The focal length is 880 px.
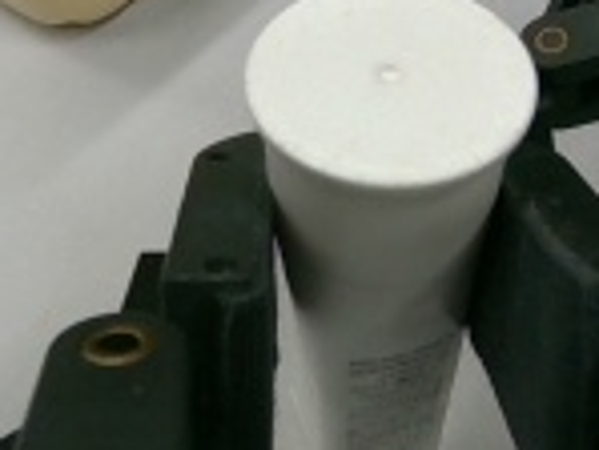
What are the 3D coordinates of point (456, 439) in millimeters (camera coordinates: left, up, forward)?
(-36, -49, 204)

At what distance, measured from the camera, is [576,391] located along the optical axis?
76 millimetres

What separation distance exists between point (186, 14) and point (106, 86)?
0.138 ft

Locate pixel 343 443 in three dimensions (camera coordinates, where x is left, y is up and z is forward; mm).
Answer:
(-6, -31, 129)

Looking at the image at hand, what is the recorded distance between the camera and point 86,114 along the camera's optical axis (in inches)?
10.60

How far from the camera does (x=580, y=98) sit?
0.14 meters

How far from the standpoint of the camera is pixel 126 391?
0.214 ft

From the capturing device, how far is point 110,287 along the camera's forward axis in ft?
0.76

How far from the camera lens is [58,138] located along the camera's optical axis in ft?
0.86

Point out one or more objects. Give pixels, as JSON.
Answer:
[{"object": "white tube", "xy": [383, 227]}]

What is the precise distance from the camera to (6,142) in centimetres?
26.3

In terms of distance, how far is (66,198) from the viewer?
0.818 feet
